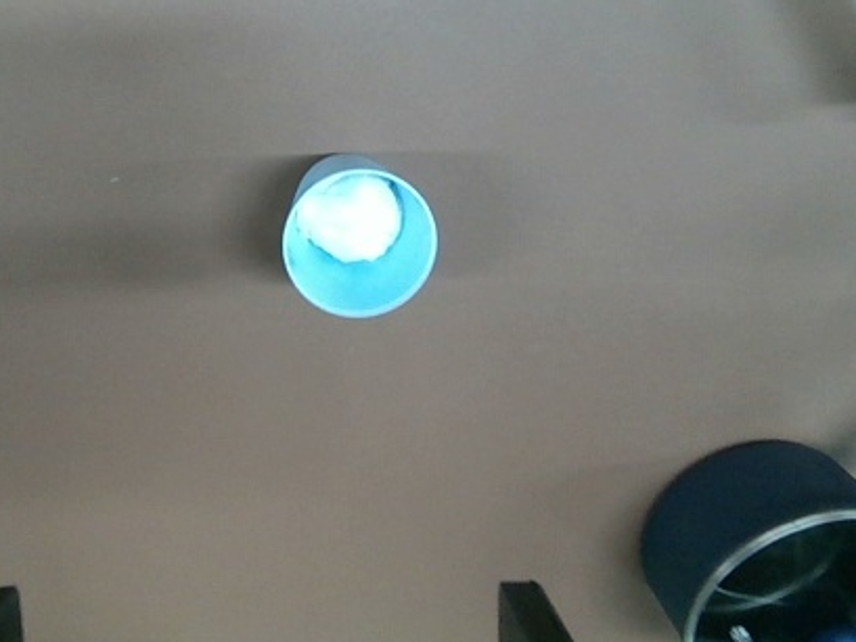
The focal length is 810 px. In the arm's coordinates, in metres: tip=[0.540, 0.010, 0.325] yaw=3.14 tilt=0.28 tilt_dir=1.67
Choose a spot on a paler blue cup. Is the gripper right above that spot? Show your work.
Paler blue cup: pixel (375, 287)
Spot straight below the gripper: (274, 186)
Error right in the picture ≈ 0.055 m
Error up in the picture ≈ -0.049 m
Picture right, in the arm's axes = (cos(yaw), sin(yaw)) = (cos(3.14), sin(3.14)) = (-1.000, 0.002)
Picture up, in the arm's axes = (-sin(yaw), cos(yaw)) = (-0.002, -1.000)
Move = error right × picture right + error up × picture up = 0.055 × (-1.000, 0.002) + (-0.049) × (-0.002, -1.000) = (-0.055, 0.049) m
Target = tip + move = (0.540, 0.010) + (-0.055, 0.049) = (0.485, 0.059) m
Length of the move = √((-0.055)² + 0.049²) = 0.074 m
Lined up (within 0.02 m)? 0.074 ≥ 0.02, so no
